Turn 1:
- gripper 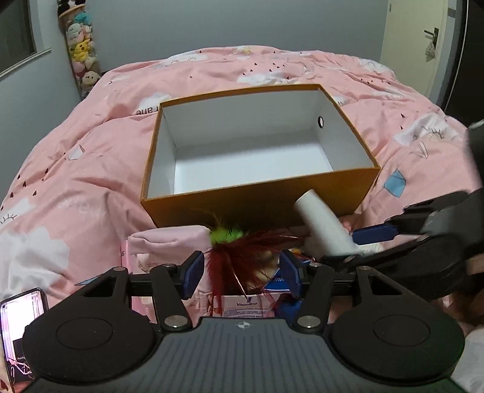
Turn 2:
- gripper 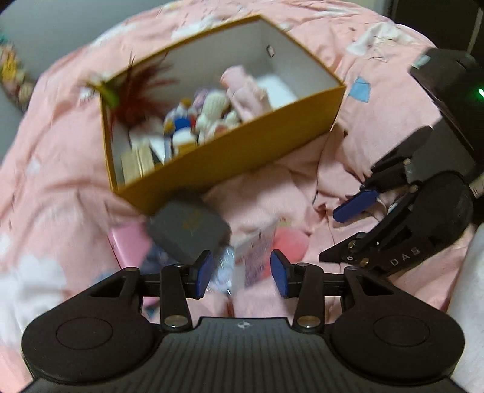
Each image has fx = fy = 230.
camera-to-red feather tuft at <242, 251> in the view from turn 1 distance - 24.1 cm.
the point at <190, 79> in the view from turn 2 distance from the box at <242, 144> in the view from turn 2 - 21.5 cm.
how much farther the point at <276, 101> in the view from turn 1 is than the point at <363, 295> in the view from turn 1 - 31.1 cm.
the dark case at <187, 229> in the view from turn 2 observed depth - 24.1 cm.
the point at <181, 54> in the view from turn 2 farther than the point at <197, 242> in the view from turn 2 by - 6.3 cm.
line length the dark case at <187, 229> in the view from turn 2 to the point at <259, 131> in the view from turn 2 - 13.4 cm.
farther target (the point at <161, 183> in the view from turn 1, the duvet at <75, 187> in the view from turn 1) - The point at <161, 183> in the view from turn 1.
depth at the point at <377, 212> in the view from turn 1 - 27.6 cm.
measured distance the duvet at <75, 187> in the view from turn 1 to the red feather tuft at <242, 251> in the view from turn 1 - 23.4 cm.
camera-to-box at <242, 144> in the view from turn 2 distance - 25.0 cm.
